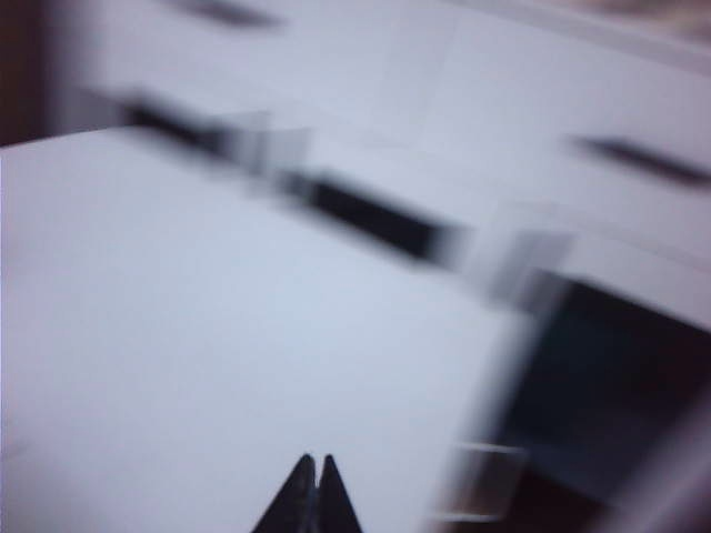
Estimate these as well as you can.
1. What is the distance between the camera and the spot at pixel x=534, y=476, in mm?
855mm.
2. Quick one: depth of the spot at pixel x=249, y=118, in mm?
754mm.
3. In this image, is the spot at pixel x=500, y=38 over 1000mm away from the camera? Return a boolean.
False
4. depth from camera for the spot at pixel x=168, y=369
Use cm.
44.0cm.
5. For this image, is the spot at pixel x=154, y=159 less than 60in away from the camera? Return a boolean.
True
